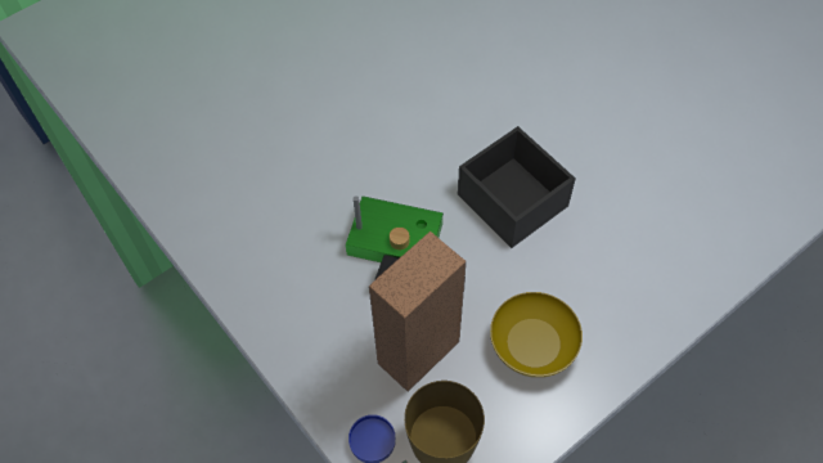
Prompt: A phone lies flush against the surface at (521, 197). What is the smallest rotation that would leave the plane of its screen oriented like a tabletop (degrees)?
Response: 0

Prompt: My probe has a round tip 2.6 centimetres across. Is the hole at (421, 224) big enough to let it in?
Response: No.

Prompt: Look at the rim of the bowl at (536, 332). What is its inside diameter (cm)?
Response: 10.5

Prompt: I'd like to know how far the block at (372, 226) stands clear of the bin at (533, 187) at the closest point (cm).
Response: 4.4

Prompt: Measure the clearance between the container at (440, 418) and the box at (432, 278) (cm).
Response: 2.6

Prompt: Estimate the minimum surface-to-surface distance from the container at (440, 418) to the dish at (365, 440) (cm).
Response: 1.5

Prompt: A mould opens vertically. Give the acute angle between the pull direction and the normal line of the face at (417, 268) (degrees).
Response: 0

